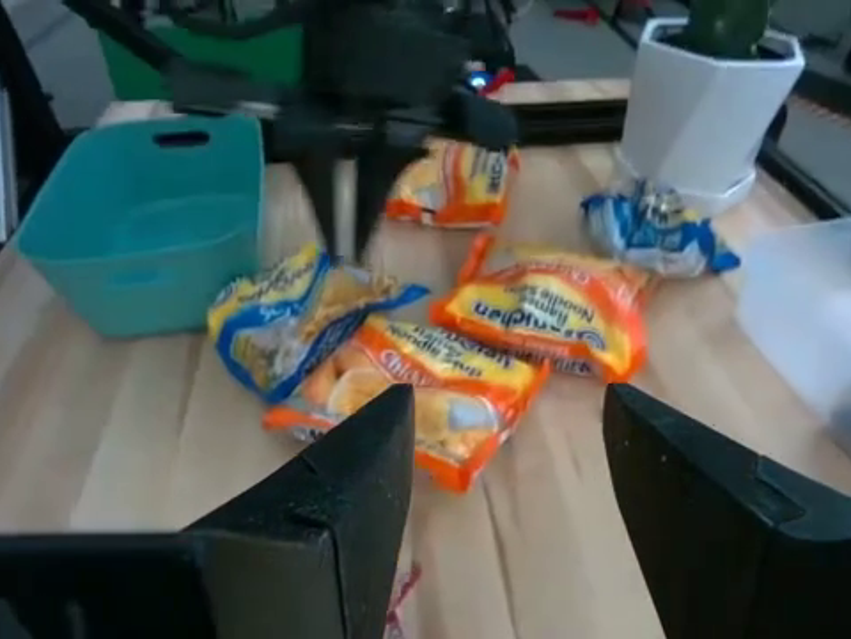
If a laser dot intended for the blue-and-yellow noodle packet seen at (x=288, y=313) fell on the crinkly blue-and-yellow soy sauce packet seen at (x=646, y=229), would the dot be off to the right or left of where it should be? right
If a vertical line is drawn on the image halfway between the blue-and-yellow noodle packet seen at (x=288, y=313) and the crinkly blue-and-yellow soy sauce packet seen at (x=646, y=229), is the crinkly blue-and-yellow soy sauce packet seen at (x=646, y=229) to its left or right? right
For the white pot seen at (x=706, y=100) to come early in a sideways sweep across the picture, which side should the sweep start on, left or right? right
